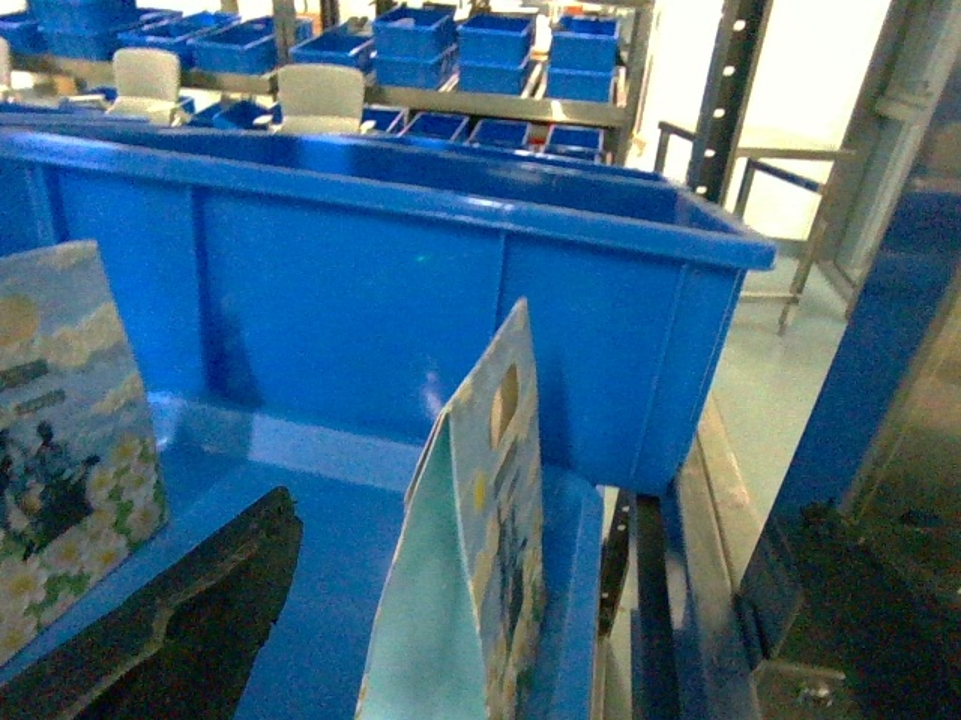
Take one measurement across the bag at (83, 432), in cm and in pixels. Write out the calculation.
True size ≈ 16.0 cm
Opposite edges: (83, 242), (83, 593)
Size in pixels = 593 − 242 = 351 px
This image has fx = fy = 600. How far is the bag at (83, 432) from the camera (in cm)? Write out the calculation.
Distance = focal length × true size ÷ size in pixels = 600 × 16.0 ÷ 351 = 27.4 cm
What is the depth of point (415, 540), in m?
0.15
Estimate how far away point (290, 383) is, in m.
0.39
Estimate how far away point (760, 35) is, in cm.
65.3
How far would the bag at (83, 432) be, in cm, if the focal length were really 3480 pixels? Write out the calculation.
Distance = focal length × true size ÷ size in pixels = 3480 × 16.0 ÷ 351 = 158.6 cm
